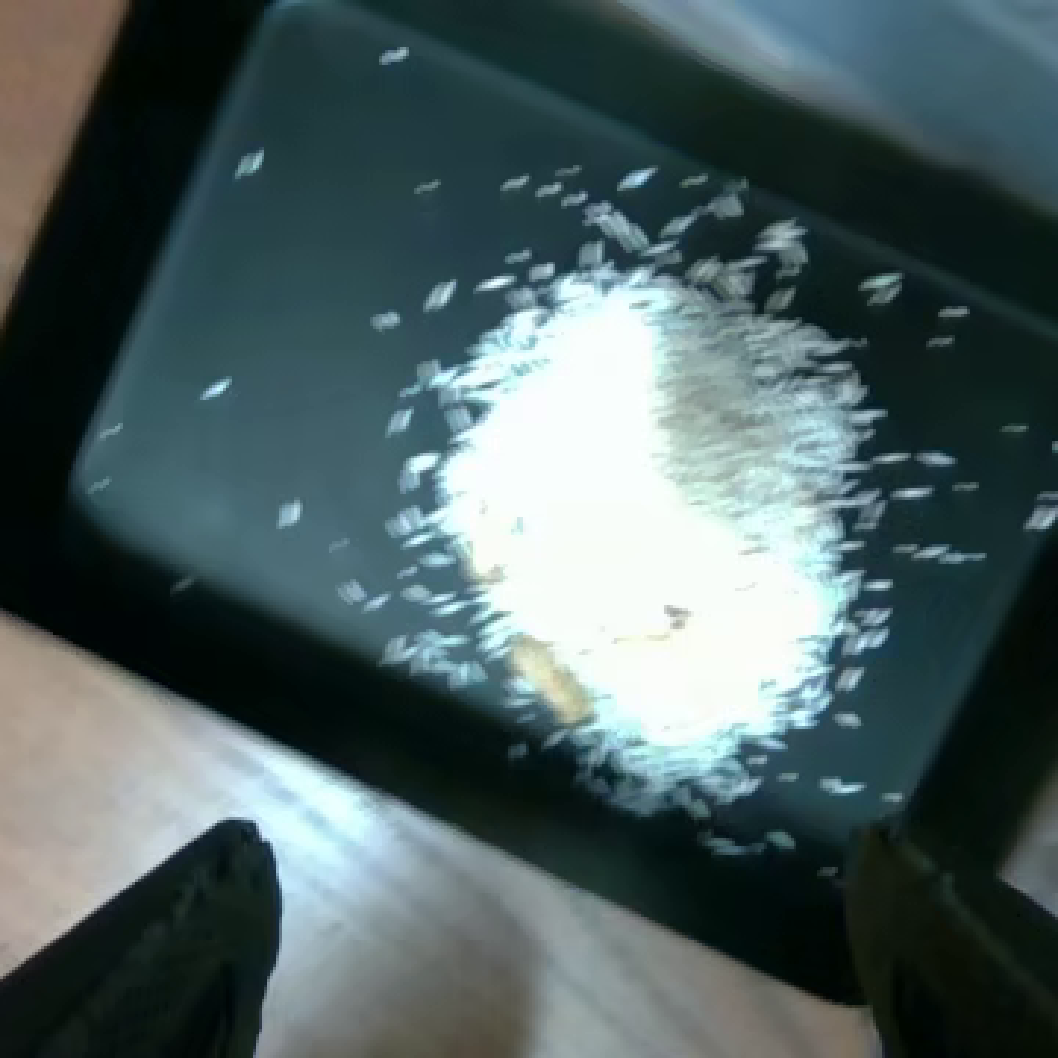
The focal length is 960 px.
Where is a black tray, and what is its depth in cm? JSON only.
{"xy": [210, 277], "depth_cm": 26.1}
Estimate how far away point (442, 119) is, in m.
0.254
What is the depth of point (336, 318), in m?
0.259
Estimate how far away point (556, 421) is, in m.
0.257
